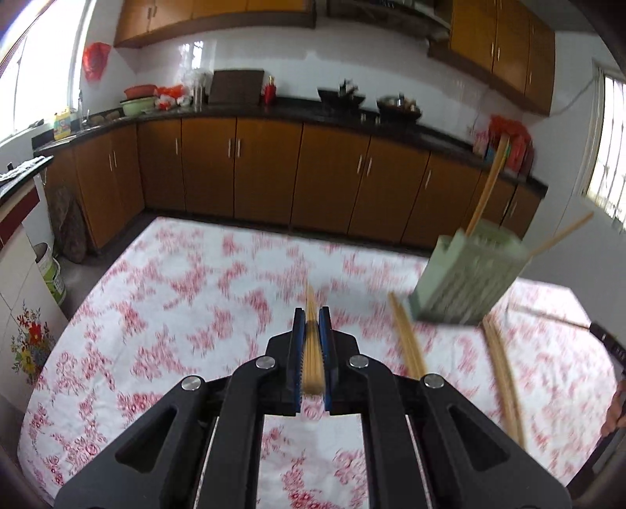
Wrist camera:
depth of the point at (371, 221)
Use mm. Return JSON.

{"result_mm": 1499}

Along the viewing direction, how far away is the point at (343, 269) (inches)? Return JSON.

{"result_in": 14.3}

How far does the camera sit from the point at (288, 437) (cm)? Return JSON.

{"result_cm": 16.6}

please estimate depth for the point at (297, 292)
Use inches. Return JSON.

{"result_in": 12.3}

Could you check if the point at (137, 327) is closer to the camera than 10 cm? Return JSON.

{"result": false}

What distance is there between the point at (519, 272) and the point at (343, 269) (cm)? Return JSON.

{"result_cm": 26.3}

